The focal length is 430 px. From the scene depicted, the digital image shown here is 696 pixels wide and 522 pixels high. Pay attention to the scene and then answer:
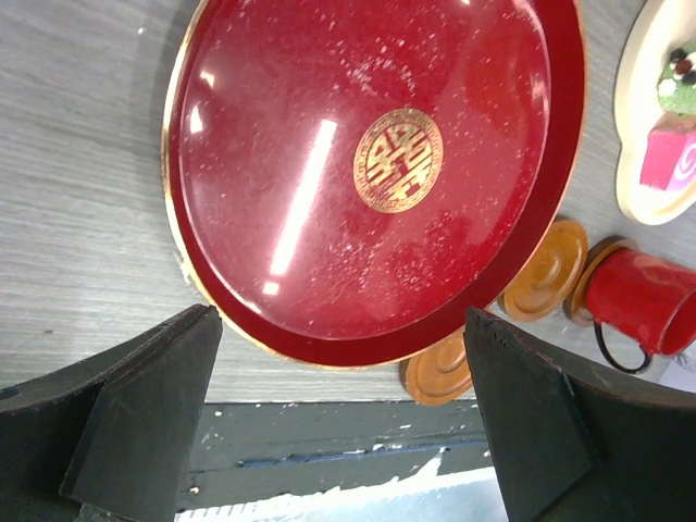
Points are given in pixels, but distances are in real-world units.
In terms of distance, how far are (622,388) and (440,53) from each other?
0.247 m

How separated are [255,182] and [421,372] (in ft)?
0.765

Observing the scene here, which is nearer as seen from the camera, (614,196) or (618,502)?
(618,502)

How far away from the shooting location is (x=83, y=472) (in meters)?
0.073

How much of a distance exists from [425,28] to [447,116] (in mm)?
58

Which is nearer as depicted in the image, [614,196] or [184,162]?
[184,162]

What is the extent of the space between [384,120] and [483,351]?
184 millimetres

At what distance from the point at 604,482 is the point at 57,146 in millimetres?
242

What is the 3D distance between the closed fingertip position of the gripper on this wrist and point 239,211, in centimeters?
12.9

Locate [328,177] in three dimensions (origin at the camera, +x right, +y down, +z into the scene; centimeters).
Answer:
(-1.3, -5.4, 27.0)

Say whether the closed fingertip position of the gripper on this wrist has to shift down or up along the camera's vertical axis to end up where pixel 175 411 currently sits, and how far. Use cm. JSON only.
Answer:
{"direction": "down", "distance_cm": 2.1}

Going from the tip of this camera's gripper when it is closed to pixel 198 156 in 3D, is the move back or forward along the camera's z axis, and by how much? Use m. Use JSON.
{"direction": "forward", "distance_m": 0.080}

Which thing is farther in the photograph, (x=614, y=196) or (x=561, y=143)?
(x=614, y=196)

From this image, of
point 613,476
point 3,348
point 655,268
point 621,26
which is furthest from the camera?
point 655,268

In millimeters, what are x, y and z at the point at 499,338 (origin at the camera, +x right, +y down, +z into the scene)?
(41, 21, 116)

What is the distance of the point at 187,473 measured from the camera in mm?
318

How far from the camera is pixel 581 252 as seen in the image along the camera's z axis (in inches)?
16.48

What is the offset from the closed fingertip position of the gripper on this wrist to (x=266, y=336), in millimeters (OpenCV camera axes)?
(-50, 29, 129)

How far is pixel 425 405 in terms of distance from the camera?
0.407m

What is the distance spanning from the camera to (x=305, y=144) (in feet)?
0.831

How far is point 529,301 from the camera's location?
41.6 cm

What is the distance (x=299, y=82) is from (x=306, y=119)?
20 mm

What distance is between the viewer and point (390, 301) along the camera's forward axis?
1.111 feet

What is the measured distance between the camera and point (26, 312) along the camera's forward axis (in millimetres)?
226

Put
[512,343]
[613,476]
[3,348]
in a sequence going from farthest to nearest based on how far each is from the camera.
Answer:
1. [3,348]
2. [512,343]
3. [613,476]

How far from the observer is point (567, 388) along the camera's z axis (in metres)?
0.082

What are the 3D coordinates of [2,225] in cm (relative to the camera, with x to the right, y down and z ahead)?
(-16.8, -1.8, 20.5)
